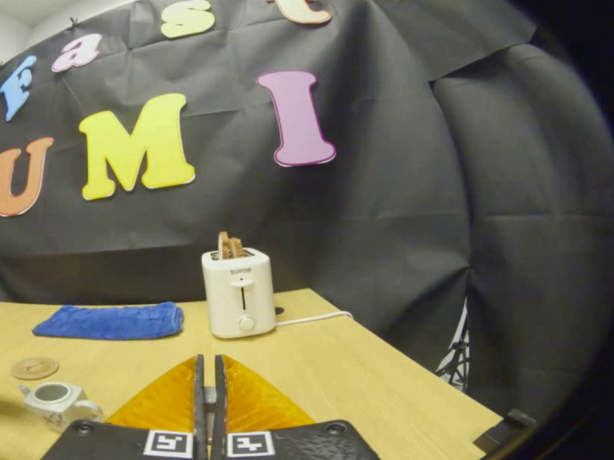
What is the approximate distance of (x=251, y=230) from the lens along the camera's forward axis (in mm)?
682

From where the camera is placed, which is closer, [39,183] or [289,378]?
[289,378]

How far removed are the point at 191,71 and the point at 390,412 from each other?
98.7 cm

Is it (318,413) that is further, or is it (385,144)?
(385,144)

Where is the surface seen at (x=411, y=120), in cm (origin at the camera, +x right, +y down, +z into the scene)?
(32.0, -33.5, 68.2)

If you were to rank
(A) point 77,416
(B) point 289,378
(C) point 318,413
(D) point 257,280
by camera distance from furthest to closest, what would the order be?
1. (D) point 257,280
2. (B) point 289,378
3. (C) point 318,413
4. (A) point 77,416

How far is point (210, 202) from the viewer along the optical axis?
0.66 meters

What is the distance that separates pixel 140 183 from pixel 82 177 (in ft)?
0.69

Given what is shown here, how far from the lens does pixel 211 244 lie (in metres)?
0.66

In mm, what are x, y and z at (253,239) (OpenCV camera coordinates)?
(-134, 29, 689)

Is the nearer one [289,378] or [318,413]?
[318,413]

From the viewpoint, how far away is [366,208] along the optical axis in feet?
2.31

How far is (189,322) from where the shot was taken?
525 millimetres

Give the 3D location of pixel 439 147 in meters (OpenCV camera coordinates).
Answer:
(0.393, -0.250, 0.681)

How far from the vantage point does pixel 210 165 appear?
65.9 centimetres

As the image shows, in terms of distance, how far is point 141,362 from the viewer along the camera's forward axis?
0.33 m

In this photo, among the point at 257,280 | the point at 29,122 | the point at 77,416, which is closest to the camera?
the point at 77,416

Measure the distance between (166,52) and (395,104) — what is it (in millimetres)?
743

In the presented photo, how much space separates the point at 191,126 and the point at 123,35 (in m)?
0.62

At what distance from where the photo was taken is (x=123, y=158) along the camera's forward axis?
0.62m

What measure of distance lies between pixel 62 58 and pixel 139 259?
3.436ft

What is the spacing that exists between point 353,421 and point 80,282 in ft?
2.58

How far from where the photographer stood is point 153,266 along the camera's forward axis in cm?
62.9
